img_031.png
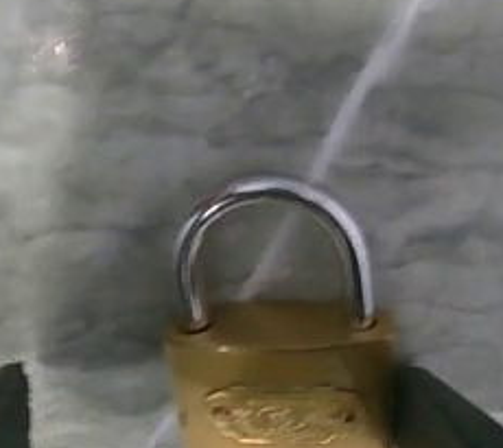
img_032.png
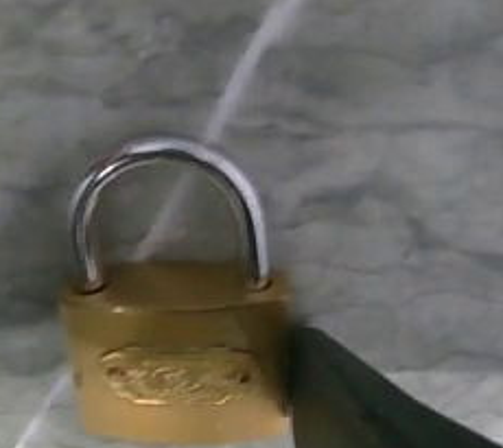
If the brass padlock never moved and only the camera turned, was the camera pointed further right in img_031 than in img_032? no
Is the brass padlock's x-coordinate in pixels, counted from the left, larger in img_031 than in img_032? yes
